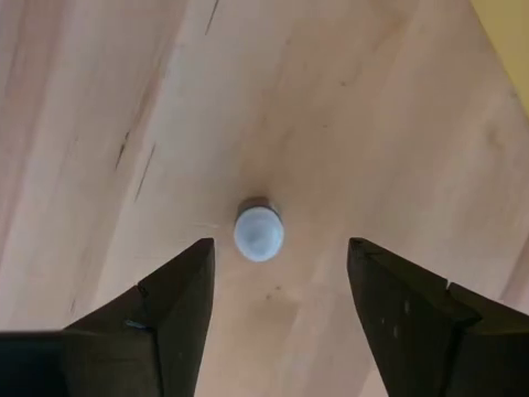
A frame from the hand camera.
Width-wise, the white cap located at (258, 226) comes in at 1.7 cm.
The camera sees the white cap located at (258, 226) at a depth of 12.2 cm.
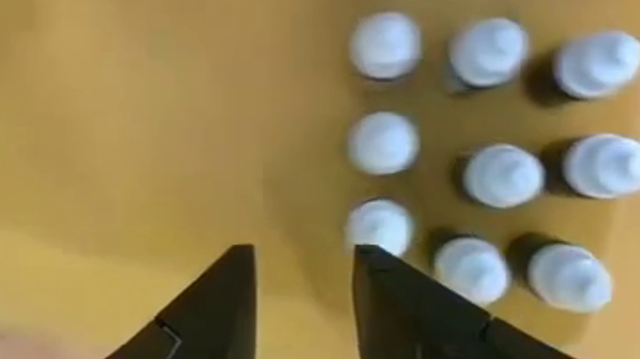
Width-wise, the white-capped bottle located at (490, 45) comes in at 2.1 cm.
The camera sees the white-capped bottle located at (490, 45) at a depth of 15.1 cm.
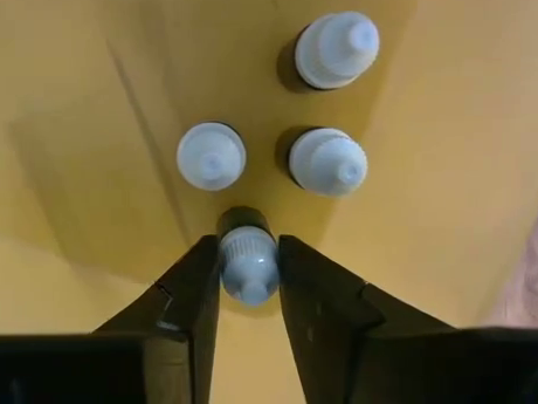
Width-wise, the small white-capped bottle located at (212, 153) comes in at 1.7 cm.
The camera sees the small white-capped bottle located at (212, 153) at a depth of 9.2 cm.
